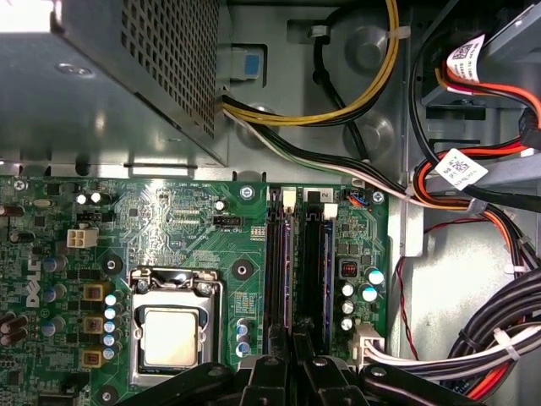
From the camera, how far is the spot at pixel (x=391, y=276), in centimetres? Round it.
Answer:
19 cm
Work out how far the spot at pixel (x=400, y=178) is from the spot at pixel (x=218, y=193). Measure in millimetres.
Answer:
105 mm
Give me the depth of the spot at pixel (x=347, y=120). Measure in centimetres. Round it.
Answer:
16 cm
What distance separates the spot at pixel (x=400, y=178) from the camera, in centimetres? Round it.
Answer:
20 cm
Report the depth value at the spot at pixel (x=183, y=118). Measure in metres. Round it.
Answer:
0.11 m
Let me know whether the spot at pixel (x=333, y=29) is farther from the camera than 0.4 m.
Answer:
No
